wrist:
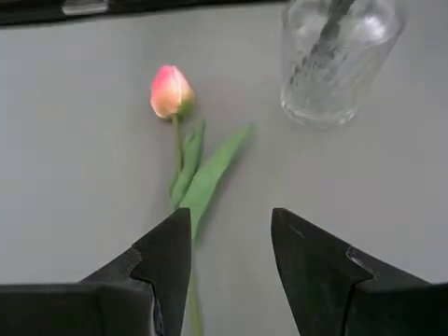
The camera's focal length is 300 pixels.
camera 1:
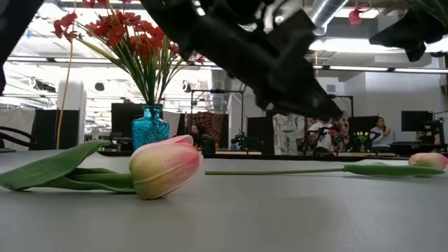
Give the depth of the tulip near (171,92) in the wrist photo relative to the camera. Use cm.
Roughly 22.6 cm.
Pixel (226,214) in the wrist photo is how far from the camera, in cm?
About 19.1 cm.
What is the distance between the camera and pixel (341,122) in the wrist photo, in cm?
23.5 cm.
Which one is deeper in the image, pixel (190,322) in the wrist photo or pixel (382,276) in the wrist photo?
Pixel (190,322) in the wrist photo lies farther out.
